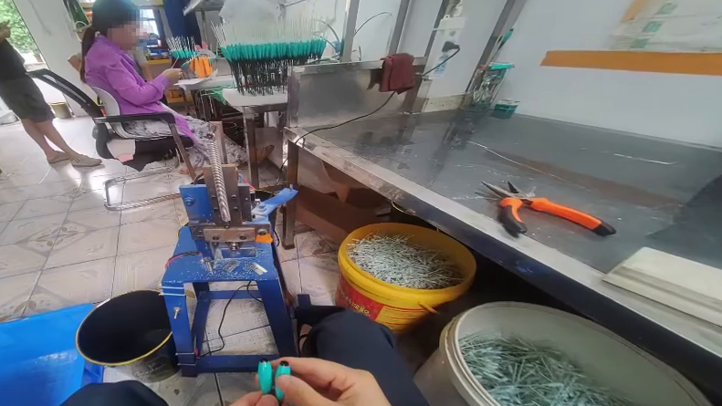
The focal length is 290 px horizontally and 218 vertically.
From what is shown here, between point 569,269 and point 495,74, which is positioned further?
point 495,74

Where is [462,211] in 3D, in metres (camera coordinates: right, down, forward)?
(0.132, 0.018, 0.492)

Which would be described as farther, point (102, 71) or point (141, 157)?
point (141, 157)

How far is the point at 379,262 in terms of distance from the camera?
2.635 feet

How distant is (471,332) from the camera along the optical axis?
2.714ft

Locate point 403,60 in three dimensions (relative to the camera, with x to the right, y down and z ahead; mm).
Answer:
(96, -507, 915)

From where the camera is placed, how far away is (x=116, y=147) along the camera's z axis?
3.832 feet

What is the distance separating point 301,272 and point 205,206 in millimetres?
826

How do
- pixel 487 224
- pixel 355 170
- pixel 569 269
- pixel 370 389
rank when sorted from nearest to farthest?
pixel 370 389 < pixel 569 269 < pixel 487 224 < pixel 355 170

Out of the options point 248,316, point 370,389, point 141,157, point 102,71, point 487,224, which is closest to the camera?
point 370,389

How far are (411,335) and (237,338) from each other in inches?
20.85

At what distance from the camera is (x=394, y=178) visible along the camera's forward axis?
594 millimetres

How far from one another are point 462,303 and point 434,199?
541 millimetres

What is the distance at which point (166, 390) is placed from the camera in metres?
0.618

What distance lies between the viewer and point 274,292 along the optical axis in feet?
1.686

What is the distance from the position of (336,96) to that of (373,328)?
83.9 centimetres

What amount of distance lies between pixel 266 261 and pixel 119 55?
1406 mm

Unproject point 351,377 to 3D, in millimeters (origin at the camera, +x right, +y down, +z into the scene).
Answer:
(-6, 185, 234)

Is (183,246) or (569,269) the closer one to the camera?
(569,269)

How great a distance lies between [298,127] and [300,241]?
2.249ft

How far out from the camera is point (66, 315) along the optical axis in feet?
2.096

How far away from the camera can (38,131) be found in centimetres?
165.7

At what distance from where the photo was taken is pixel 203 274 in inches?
18.49
